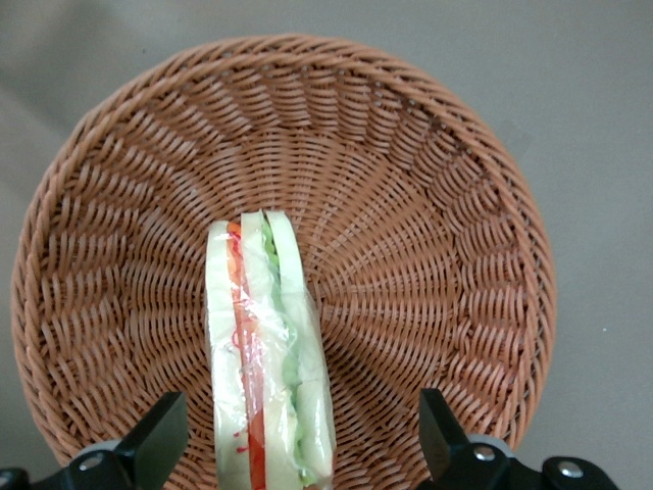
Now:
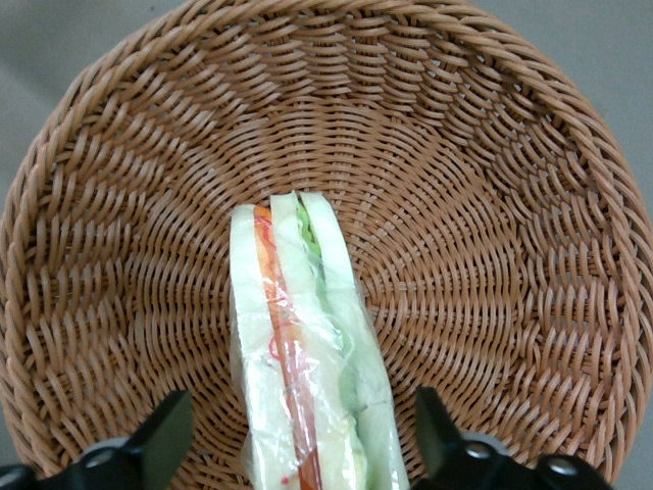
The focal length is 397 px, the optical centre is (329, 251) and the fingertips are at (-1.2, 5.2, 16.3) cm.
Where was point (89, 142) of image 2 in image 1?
[91, 171]
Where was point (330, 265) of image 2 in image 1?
[284, 273]
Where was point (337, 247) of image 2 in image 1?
[292, 258]
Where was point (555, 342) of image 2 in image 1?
[480, 335]
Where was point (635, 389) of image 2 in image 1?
[535, 374]
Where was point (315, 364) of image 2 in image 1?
[266, 351]
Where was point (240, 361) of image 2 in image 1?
[209, 349]
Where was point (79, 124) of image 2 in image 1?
[83, 157]
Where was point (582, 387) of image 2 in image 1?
[497, 372]
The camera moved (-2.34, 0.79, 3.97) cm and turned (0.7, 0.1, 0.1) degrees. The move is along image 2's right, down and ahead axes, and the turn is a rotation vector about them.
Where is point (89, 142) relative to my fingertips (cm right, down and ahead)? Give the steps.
Match in image 1: (91, 171)
Lens distortion: small
Without the rotation = (91, 171) rotated by (-0.7, -0.1, -0.1) degrees = (90, 176)
Disparity in y = 176 − 142 = 34 px
Pixels from centre = 176 − 251 = -75 px
Depth = (focal length × move down − pixels from centre × move ahead) ÷ disparity = (397 × 0.79 − (-75) × 3.97) ÷ 34 = (313.63 − (-297.75)) ÷ 34 = 611.38 ÷ 34 = 18.0 cm
Right of the camera = (x − centre x) × depth ÷ focal length = (89 − 329) × 18.0 ÷ 397 = -10.9 cm
Down from the camera = (y − centre y) × depth ÷ focal length = (142 − 251) × 18.0 ÷ 397 = -4.9 cm
Offset = (right, down, depth) − fingertips = (-10.9, -4.9, 18.0) − (-1.2, 5.2, 16.3) = (-9.7, -10.1, 1.7) cm
Would closing now pinch that exact spot? no
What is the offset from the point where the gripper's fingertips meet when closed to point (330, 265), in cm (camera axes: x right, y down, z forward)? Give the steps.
Match in image 1: (284, 273)
Lens distortion: small
Without the rotation = (284, 273) rotated by (-0.7, -0.1, -0.1) degrees = (283, 278)
Disparity in x = 283 − 330 = -47 px
Pixels from centre = 283 − 329 = -46 px
Depth = (focal length × move right − pixels from centre × move ahead) ÷ disparity = (397 × (-2.34) − (-46) × 3.97) ÷ (-47) = (-928.98 − (-182.62)) ÷ (-47) = -746.36 ÷ (-47) = 15.9 cm
Right of the camera = (x − centre x) × depth ÷ focal length = (330 − 329) × 15.9 ÷ 397 = 0.0 cm
Down from the camera = (y − centre y) × depth ÷ focal length = (265 − 251) × 15.9 ÷ 397 = 0.6 cm
Offset = (right, down, depth) − fingertips = (0.0, 0.6, 15.9) − (-1.2, 5.2, 16.3) = (1.2, -4.6, -0.4) cm
Would closing now pinch that exact spot? no
